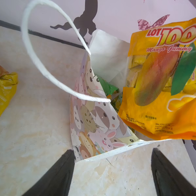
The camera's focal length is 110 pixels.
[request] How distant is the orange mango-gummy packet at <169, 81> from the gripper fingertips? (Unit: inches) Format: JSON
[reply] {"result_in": 4.7}
